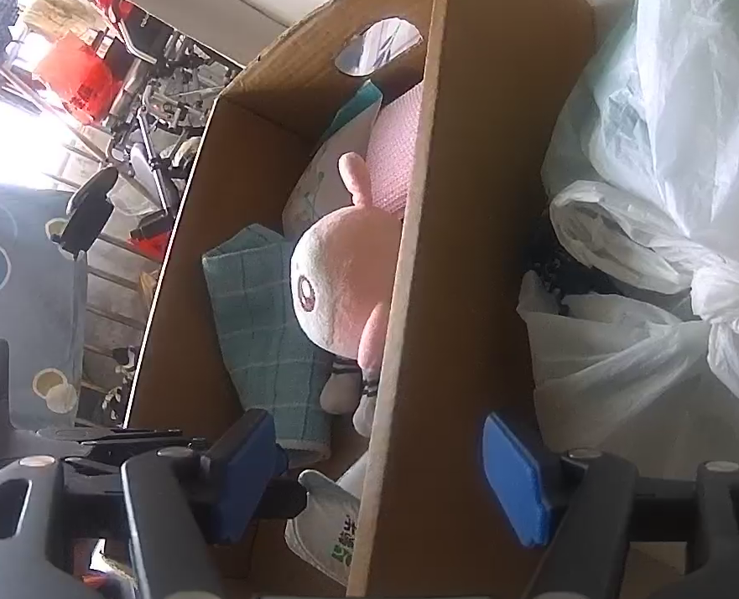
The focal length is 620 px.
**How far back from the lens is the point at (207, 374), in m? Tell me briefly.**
The camera is separated from the point at (207, 374) by 0.449 m.

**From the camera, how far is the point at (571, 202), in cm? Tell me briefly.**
The distance between the lens and the point at (571, 202) is 19.9 cm.

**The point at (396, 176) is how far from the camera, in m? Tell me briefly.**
The point at (396, 176) has a depth from the camera of 0.390 m.

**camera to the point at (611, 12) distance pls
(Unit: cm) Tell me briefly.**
In this image, the depth of the point at (611, 12) is roughly 33.4 cm.

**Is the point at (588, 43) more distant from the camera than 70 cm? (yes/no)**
no

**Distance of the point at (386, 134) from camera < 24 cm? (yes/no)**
no

